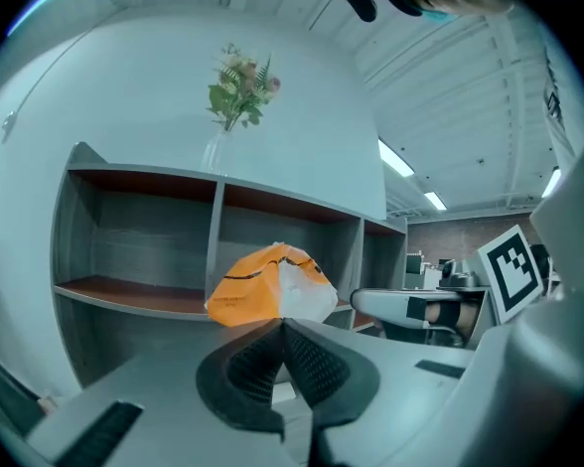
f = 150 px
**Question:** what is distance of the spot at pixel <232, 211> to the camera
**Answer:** I'd say 0.332 m.

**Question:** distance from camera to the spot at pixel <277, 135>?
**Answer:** 0.407 m from the camera.

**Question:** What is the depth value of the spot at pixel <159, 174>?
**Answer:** 0.175 m, roughly.

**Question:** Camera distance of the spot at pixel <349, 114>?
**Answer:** Its depth is about 0.584 m.

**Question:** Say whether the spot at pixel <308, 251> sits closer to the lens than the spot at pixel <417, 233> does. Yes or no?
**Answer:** yes

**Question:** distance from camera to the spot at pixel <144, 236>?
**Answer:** 0.239 m or so.

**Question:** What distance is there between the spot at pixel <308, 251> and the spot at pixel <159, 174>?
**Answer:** About 0.378 m apart.

